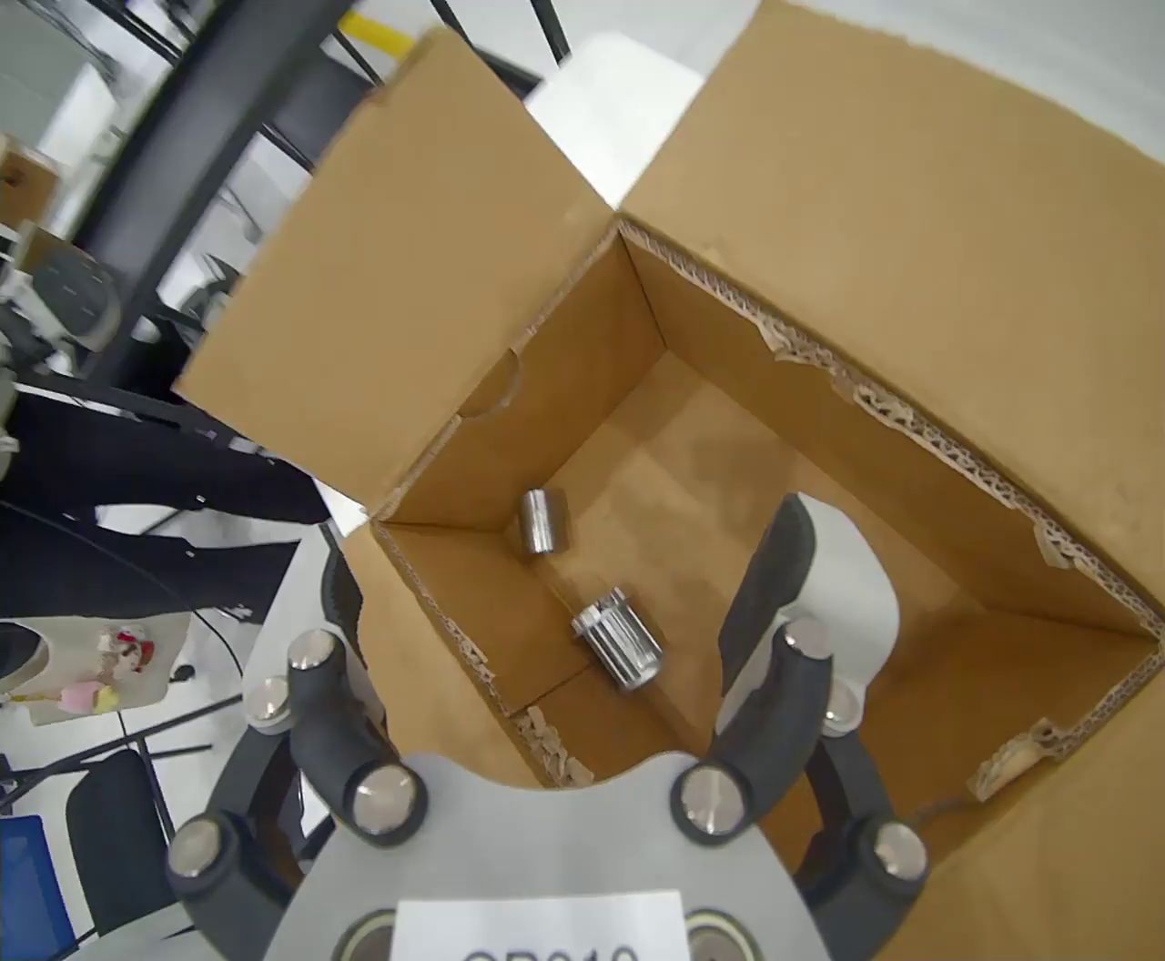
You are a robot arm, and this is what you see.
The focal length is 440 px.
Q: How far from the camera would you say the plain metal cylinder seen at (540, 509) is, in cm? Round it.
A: 37 cm
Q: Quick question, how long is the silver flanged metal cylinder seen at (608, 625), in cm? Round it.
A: 7 cm
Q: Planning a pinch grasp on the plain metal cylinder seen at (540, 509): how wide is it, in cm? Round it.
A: 4 cm
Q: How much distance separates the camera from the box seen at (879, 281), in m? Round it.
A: 0.18 m
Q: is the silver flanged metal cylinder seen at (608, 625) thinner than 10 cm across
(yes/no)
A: yes
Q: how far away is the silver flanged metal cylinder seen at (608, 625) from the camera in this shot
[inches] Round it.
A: 13 in
